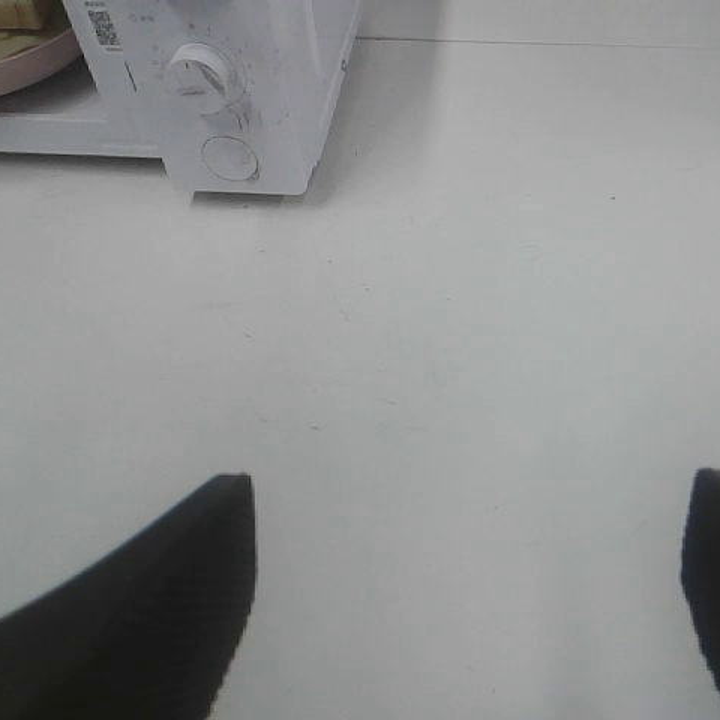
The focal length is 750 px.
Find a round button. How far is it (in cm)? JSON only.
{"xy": [228, 158], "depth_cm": 49.8}
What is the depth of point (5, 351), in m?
0.449
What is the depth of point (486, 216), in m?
0.534
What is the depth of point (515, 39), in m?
0.694
